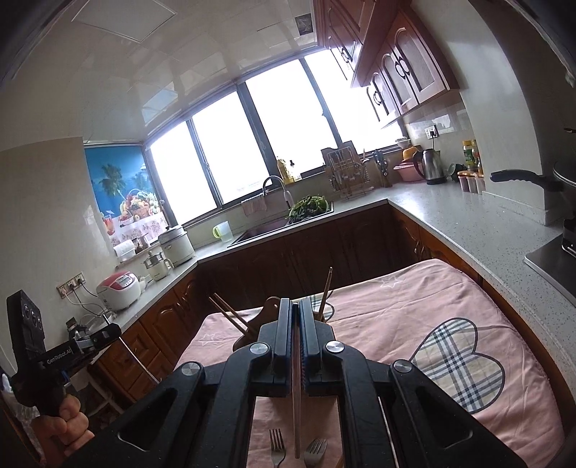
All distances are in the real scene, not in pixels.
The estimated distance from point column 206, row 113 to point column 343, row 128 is 1.41 meters.
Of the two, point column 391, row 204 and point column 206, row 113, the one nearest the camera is point column 391, row 204.
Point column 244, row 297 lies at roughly 1.63 meters from the camera.
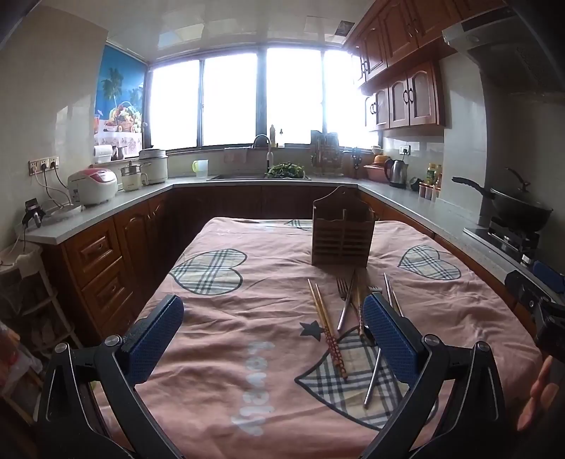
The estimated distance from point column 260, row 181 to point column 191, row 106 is 1.37 meters.
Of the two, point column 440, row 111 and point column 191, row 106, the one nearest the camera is point column 440, row 111.
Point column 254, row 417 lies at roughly 0.17 meters from the camera.
